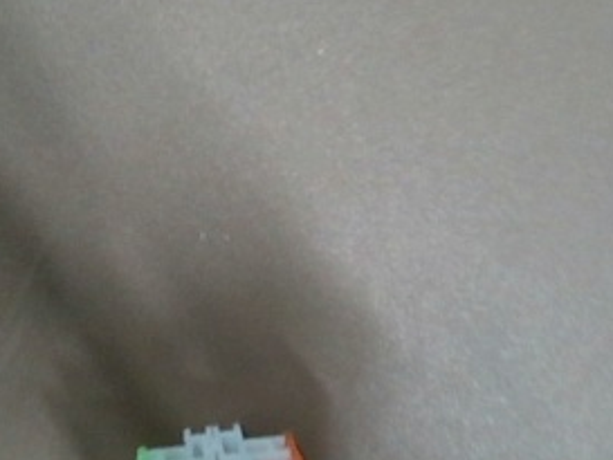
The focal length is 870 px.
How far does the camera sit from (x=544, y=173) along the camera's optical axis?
16.9 cm

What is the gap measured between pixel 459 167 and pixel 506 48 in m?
0.023

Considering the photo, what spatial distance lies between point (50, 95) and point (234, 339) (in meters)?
0.056

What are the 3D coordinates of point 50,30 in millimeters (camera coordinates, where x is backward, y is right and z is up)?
(-149, -44, 34)

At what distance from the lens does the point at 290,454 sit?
0.506 ft

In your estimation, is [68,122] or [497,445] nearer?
[68,122]

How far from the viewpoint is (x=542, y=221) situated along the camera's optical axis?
0.561 feet

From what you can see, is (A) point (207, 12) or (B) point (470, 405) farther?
(B) point (470, 405)

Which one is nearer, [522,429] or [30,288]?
[30,288]

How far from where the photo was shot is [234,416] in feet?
0.550

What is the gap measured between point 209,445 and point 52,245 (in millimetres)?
47

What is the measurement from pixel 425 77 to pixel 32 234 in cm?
7.6

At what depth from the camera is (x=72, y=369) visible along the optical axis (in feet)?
0.526

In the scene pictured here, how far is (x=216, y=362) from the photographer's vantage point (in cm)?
16.5

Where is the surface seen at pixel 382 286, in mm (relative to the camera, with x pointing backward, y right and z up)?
(-168, 14, -11)

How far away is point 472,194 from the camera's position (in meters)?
0.167

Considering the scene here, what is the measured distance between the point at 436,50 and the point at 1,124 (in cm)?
7.8

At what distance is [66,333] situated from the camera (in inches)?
6.25

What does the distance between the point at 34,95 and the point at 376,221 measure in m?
0.065

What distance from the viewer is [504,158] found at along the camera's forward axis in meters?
0.167

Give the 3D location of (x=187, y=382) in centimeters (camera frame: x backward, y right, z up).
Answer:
(-16.5, -2.3, -2.9)
